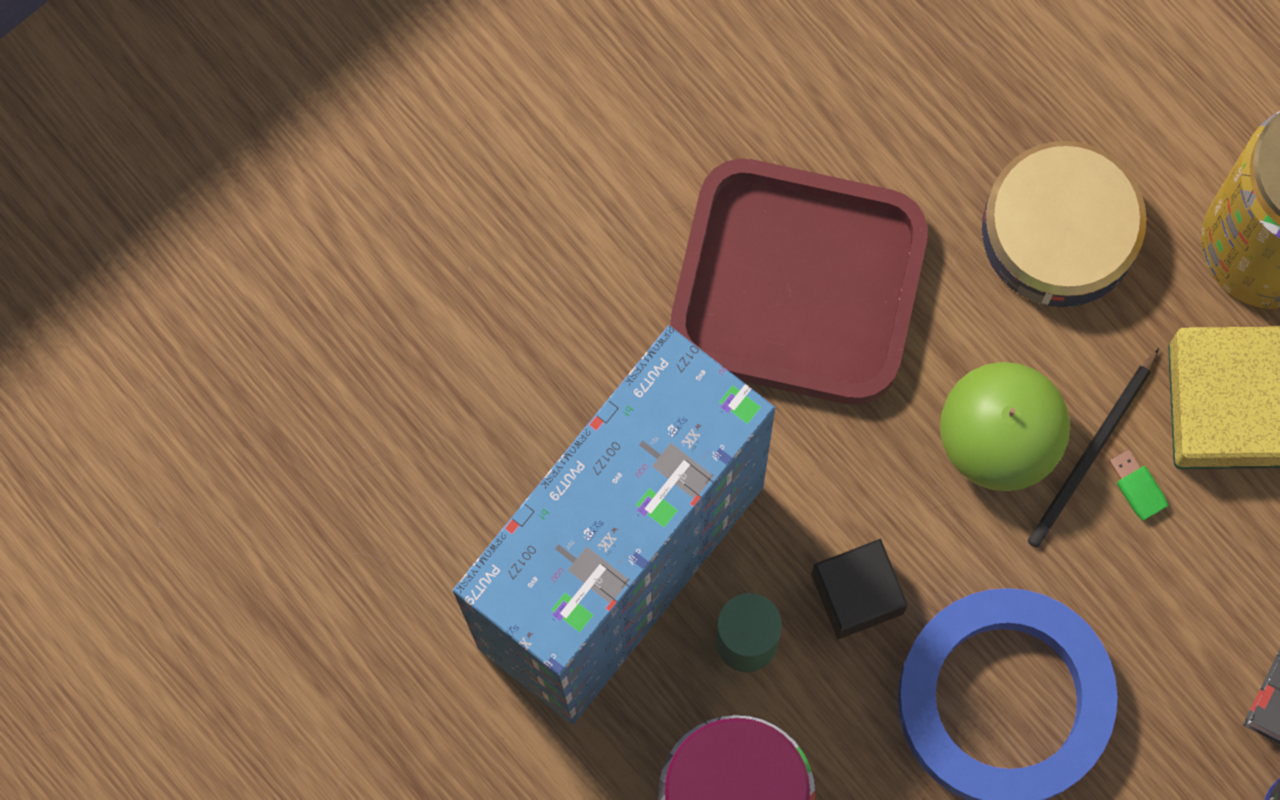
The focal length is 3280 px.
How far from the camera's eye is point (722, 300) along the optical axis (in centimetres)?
176.3

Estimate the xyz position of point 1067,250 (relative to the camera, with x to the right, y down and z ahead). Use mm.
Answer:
(226, -79, 1734)

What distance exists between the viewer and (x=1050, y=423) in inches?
66.66

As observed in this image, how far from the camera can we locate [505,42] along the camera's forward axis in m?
1.798

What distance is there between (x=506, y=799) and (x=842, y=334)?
1.003 ft

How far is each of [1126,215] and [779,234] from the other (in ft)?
0.609

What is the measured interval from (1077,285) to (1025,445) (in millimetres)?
99

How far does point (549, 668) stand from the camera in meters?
1.520

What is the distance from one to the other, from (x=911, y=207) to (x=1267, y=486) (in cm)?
24.1

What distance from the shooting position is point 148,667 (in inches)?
68.05

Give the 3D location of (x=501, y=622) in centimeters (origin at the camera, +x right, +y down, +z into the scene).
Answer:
(-6.4, 10.3, 152.1)

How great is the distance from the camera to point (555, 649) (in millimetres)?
1518

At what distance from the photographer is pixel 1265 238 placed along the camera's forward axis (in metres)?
1.647

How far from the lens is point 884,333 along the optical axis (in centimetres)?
175.9
